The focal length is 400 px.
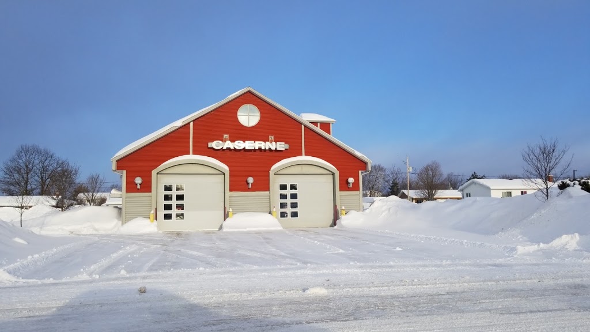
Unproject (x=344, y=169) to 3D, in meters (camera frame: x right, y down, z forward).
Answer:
(2.84, 0.18, 22.61)

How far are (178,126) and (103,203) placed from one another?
2077 inches

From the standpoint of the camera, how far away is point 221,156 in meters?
21.1

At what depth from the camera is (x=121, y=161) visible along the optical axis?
65.6 feet

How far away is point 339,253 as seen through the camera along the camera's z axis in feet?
35.2

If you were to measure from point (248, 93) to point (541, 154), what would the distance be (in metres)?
14.6

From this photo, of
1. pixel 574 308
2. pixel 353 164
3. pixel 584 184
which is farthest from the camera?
pixel 353 164

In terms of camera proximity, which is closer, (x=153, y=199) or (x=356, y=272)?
(x=356, y=272)

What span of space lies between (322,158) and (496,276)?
1548 cm

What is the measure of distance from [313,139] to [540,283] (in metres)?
16.4

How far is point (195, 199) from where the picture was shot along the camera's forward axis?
20547 millimetres

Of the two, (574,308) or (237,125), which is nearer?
(574,308)

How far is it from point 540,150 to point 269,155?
507 inches

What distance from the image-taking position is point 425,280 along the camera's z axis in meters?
7.02

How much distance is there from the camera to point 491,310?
5281 mm

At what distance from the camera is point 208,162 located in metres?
20.5

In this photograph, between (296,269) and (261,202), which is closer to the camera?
(296,269)

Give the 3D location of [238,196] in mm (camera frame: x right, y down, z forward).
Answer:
(-2971, 1600, 21016)

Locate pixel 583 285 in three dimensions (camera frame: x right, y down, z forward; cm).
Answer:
(480, 199, 661)

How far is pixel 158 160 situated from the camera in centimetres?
2036

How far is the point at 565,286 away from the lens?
6.57 meters

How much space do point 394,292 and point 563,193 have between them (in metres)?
12.9

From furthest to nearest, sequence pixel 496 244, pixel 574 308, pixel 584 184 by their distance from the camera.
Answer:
pixel 584 184
pixel 496 244
pixel 574 308
